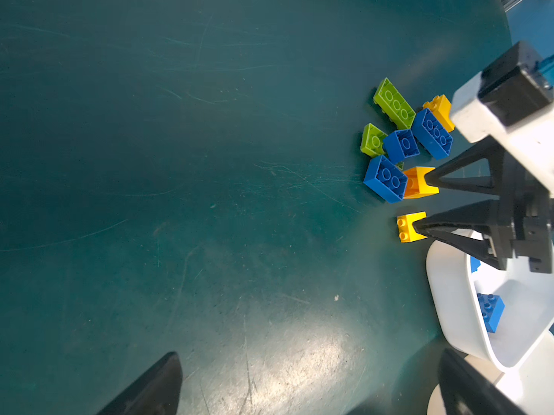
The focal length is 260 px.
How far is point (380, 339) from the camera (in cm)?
28.8
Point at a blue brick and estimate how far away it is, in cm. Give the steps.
Location: (386, 179)
Edge pixels: (369, 165), (403, 193)
Span in the image = √((403 − 369)² + (193 − 165)²) = 44 px
Actual span ≈ 5.4 cm
Distance = focal length × actual span ÷ span in the image = 260 × 5.4 ÷ 44 = 31.9 cm
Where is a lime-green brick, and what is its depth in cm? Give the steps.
Location: (388, 97)
Edge pixels: (378, 86), (411, 125)
Span in the image = √((411 − 378)² + (125 − 86)²) = 51 px
Actual span ≈ 6.6 cm
Distance = focal length × actual span ÷ span in the image = 260 × 6.6 ÷ 51 = 33.6 cm
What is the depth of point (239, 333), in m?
0.214
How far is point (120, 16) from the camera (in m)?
0.196
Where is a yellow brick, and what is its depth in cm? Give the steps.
Location: (419, 189)
Edge pixels: (416, 167), (422, 196)
Span in the image = √((422 − 416)² + (196 − 167)²) = 30 px
Actual span ≈ 3.4 cm
Distance = focal length × actual span ÷ span in the image = 260 × 3.4 ÷ 30 = 29.5 cm
